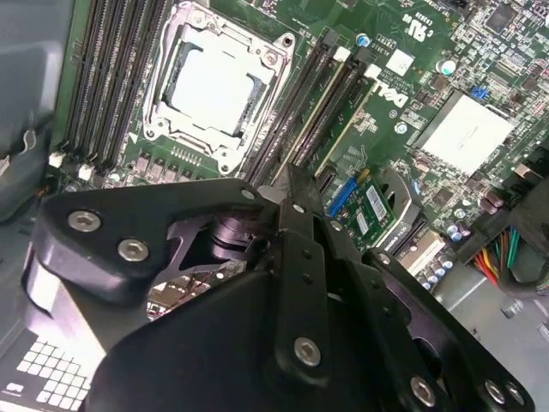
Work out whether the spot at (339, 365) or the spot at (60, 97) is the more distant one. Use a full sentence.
Between the spot at (339, 365) and the spot at (60, 97), the greater distance from the camera belongs to the spot at (60, 97).
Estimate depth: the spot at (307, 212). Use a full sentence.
The distance from the camera to the spot at (307, 212) is 13.0cm.
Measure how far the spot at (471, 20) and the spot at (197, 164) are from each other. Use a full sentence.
The straight-line distance between the spot at (471, 20) and the spot at (197, 164) is 19.3cm.
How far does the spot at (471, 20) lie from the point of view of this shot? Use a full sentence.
The range from the camera to the spot at (471, 20) is 19.4cm.
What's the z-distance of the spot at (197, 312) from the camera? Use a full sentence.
The distance from the camera to the spot at (197, 312) is 6.9cm.
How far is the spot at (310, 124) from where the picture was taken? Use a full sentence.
From where the picture was taken, the spot at (310, 124) is about 22.5cm away.
